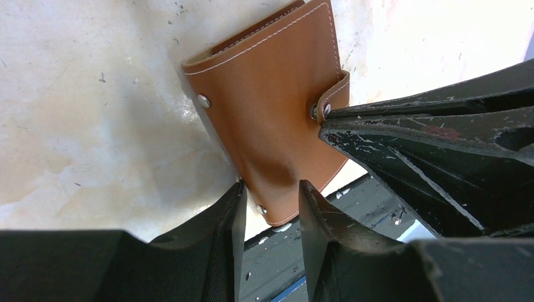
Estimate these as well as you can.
Straight-line range from the fingertips to the brown card holder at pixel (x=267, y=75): 6.0 cm.
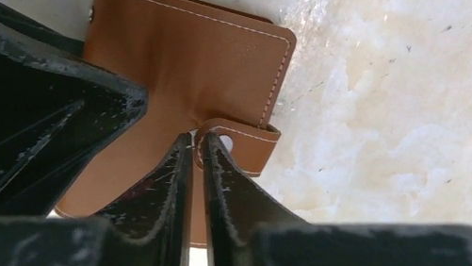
Straight-line range from the fingertips to the brown card holder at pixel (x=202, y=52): 3.3 cm.
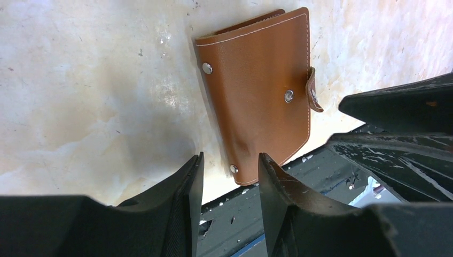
Straight-line range from the fingertips to the card holder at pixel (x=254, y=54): 6.5 cm.
